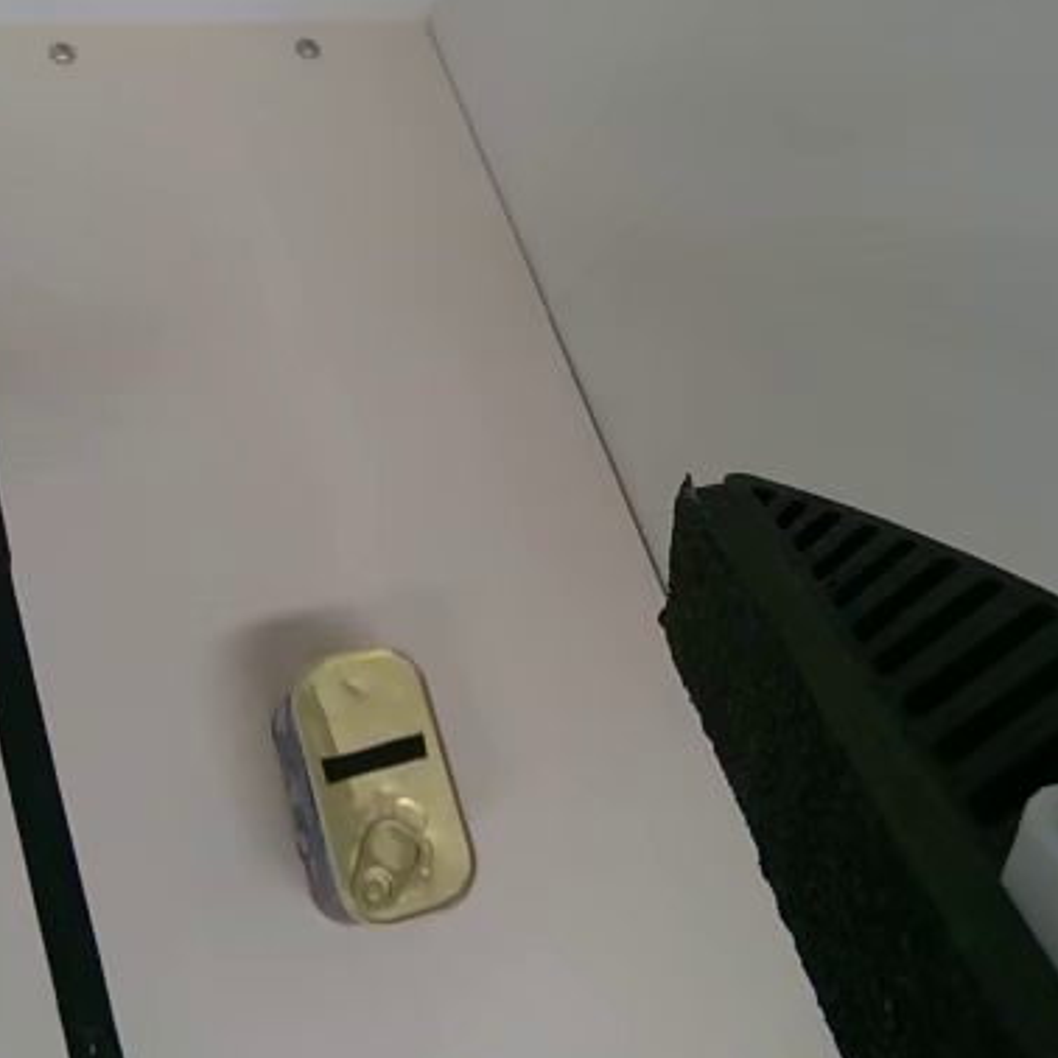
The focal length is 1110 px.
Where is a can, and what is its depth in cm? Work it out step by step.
Position in the image: (384, 846)
Endpoints: (331, 656), (406, 920)
Apparent size = √((406 − 331)² + (920 − 656)²) = 274 px
Physical size ≈ 10.0 cm
Distance = focal length × physical size ÷ apparent size = 1110 × 10.0 ÷ 274 = 40.5 cm
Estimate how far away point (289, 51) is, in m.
0.632
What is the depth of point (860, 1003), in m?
0.073
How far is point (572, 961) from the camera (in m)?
0.458
